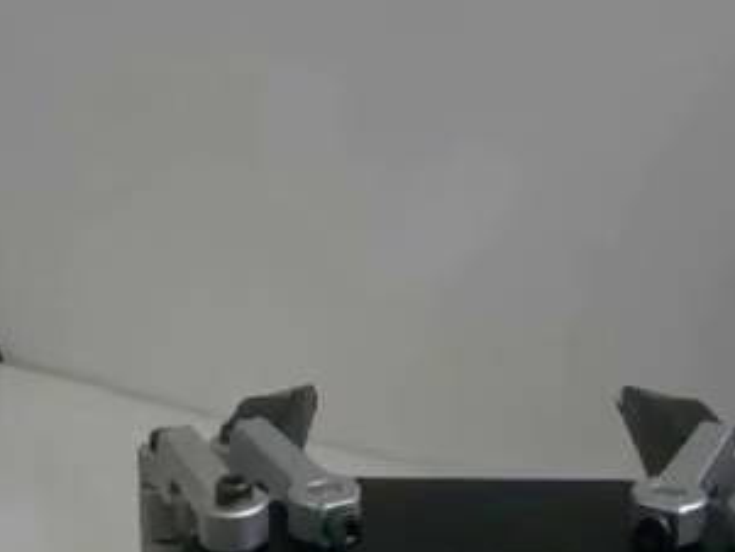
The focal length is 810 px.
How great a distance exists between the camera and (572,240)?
57.4 centimetres

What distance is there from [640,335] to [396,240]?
192 millimetres

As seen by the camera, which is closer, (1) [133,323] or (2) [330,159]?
(2) [330,159]

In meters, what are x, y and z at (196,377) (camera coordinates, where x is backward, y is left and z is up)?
(-0.673, 0.136, -0.081)

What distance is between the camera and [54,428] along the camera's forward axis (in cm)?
61.2

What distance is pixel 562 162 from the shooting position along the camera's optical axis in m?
0.563

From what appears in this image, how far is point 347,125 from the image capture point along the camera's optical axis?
59.9cm

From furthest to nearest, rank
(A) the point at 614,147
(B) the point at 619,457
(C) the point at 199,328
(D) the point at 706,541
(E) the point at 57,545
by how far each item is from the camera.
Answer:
(C) the point at 199,328
(B) the point at 619,457
(A) the point at 614,147
(E) the point at 57,545
(D) the point at 706,541

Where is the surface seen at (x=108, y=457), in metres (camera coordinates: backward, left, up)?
(-0.579, 0.176, -0.123)

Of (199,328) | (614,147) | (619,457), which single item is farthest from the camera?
(199,328)

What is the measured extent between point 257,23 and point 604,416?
1.286 feet

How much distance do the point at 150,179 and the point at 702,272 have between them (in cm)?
42.3

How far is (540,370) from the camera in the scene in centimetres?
60.2

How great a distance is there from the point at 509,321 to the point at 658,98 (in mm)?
192

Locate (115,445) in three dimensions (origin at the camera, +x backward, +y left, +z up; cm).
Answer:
(-60.1, 17.7, -11.9)

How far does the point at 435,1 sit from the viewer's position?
1.837 feet

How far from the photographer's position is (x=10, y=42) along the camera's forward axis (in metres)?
0.667

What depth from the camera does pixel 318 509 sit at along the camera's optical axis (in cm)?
14.6

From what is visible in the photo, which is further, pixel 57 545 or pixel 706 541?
pixel 57 545

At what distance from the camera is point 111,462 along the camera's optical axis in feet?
1.878

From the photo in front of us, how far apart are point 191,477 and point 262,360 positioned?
500mm

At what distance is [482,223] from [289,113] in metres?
0.167

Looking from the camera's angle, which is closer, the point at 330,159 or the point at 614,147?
the point at 614,147
